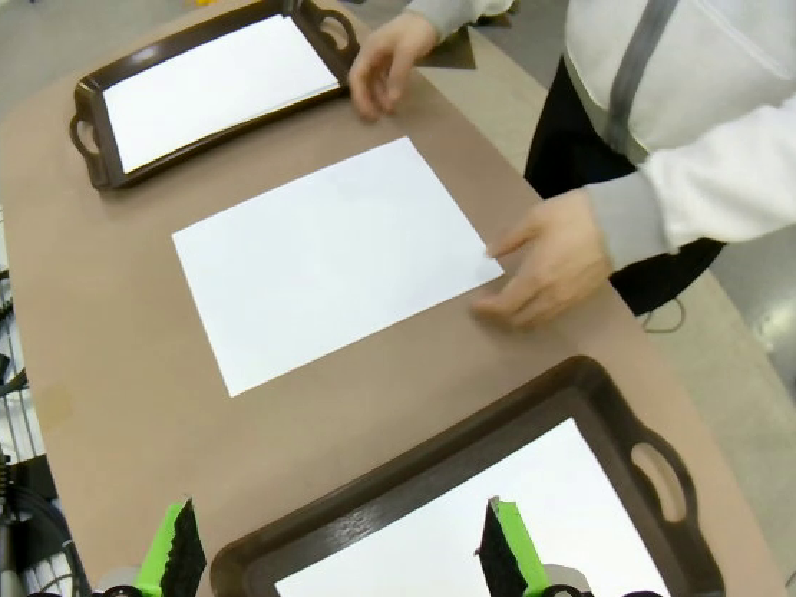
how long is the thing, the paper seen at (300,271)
approximately 29.4 cm

